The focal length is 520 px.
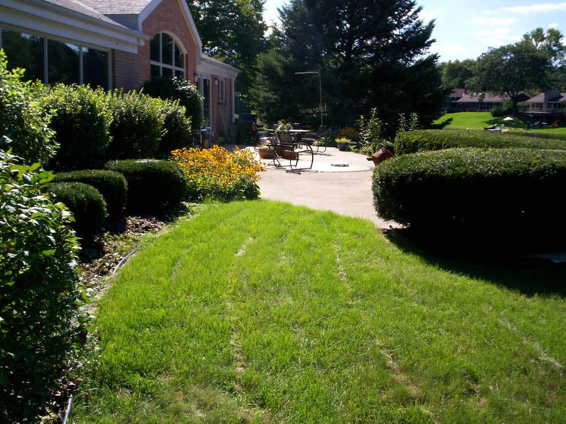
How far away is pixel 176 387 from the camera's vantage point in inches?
130

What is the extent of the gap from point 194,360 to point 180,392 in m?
0.33

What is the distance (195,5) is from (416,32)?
18.2 meters

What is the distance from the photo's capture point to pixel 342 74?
28.9 m

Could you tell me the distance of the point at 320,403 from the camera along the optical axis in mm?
3199

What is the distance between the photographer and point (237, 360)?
3629 millimetres

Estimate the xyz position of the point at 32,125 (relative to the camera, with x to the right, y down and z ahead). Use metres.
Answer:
(-2.79, -0.97, 5.78)

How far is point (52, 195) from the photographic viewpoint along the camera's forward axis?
3.71 metres

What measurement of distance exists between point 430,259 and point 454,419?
10.3 ft

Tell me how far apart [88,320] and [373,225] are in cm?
485

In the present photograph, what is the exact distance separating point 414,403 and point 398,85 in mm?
26885

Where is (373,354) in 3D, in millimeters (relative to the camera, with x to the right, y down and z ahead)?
(652, 1029, 3741)

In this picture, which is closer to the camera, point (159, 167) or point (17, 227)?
point (17, 227)

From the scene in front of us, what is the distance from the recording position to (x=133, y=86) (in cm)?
1418

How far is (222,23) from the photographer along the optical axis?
40685 mm

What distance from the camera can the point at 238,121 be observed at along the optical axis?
84.5 feet

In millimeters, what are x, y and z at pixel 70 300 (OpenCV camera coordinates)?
(-1218, 509, 2970)

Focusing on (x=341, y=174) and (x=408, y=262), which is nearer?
(x=408, y=262)

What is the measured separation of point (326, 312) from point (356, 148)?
18.2 m

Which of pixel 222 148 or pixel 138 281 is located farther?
pixel 222 148

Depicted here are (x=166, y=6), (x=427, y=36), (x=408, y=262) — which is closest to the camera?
(x=408, y=262)

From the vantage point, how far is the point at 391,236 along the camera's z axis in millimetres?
6966

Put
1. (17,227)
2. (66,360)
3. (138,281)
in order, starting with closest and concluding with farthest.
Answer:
(17,227) < (66,360) < (138,281)
